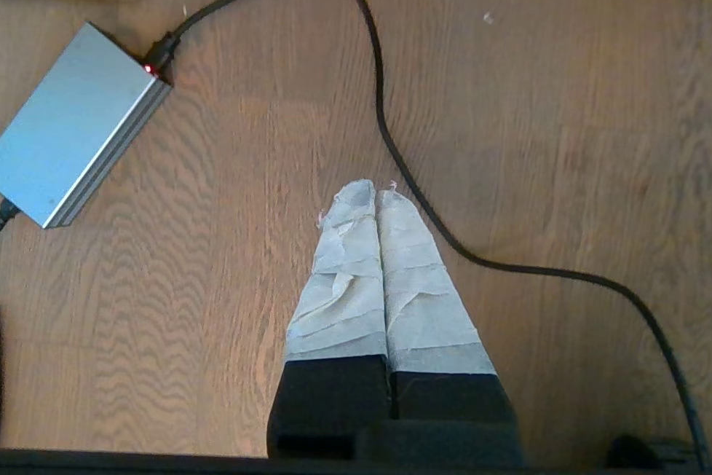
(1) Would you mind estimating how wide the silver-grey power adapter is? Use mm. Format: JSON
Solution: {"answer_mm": 115}
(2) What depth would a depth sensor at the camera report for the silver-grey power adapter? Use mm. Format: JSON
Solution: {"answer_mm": 527}
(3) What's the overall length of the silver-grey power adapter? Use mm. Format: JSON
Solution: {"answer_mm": 218}
